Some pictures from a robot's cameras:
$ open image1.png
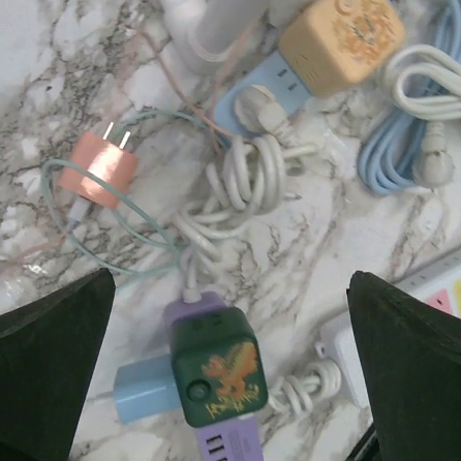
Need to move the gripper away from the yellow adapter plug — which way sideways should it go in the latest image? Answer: left
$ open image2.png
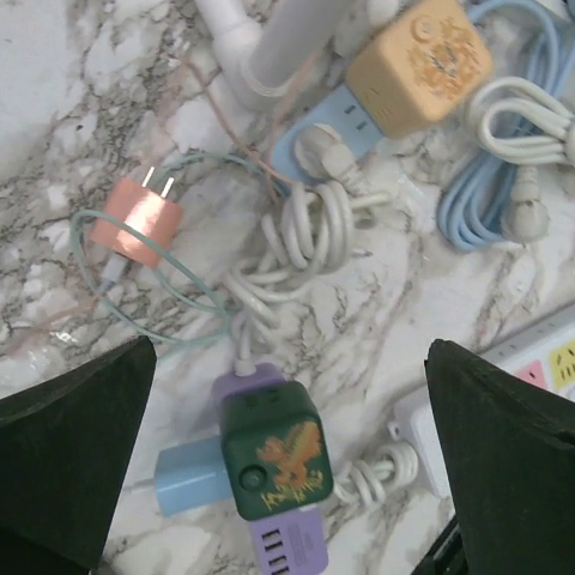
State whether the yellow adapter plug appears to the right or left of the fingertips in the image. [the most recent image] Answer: right
